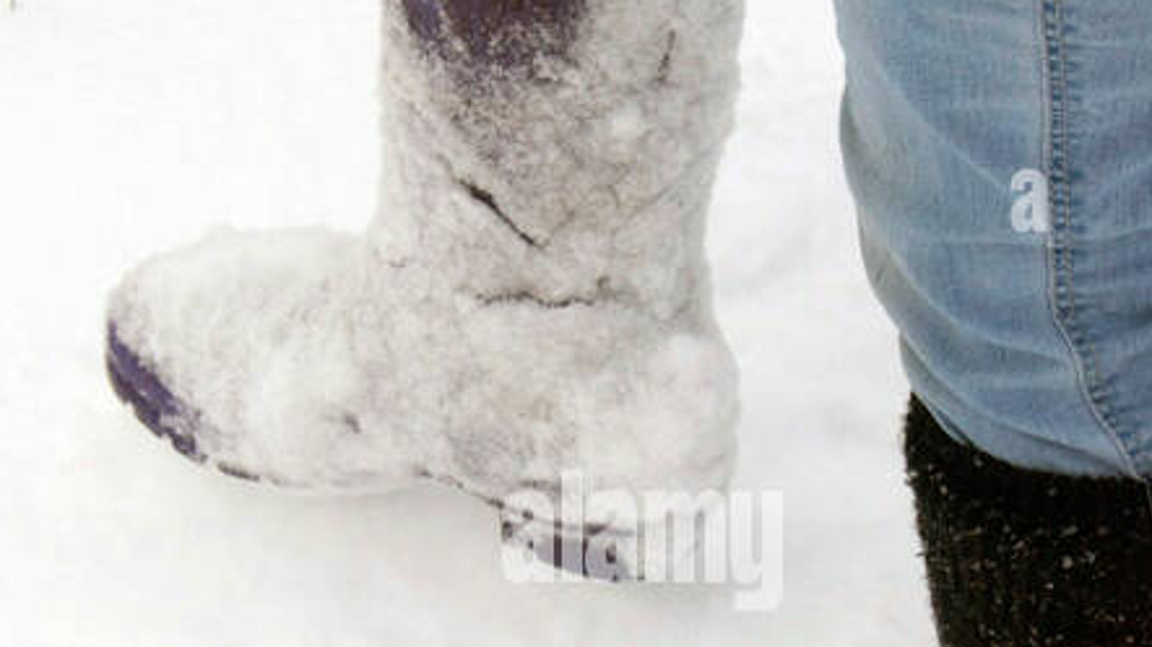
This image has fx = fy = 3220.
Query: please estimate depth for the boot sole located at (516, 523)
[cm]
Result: The depth is 128.2 cm.
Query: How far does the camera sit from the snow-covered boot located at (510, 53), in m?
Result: That's 1.149 m.
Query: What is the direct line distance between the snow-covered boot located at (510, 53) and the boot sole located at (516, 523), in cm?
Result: Around 21.0 cm.
